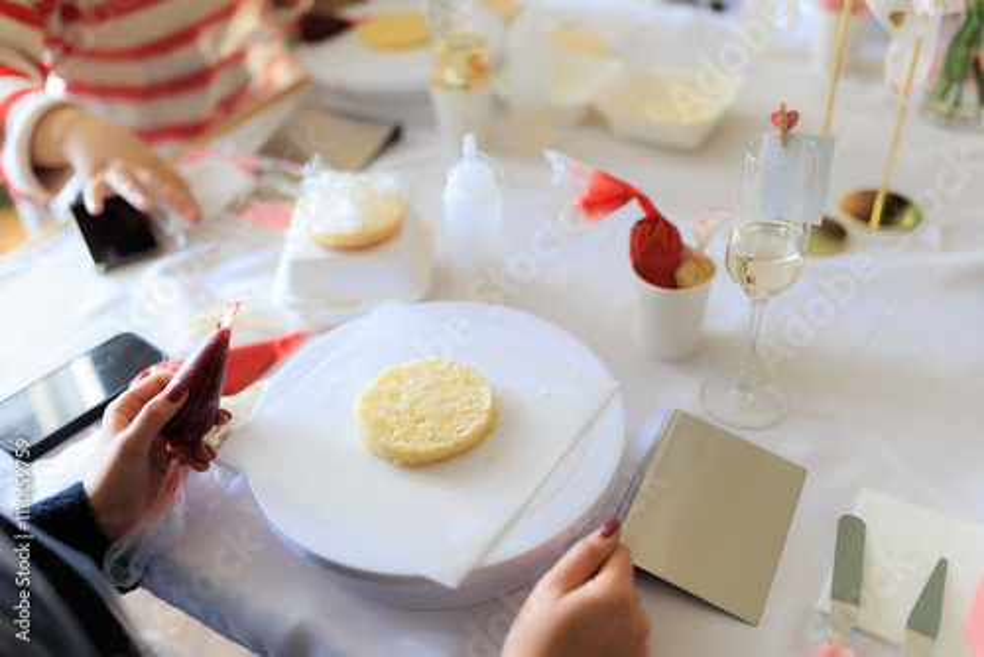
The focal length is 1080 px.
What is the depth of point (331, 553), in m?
0.683
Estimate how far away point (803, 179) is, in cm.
76.4
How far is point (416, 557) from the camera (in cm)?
67.6
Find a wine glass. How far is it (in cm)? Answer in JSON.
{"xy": [764, 266], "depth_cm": 77.1}
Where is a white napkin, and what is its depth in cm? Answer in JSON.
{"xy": [431, 492], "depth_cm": 71.6}
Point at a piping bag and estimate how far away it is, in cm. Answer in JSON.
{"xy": [176, 441], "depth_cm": 74.9}
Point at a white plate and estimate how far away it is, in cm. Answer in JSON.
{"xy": [534, 522], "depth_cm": 69.8}
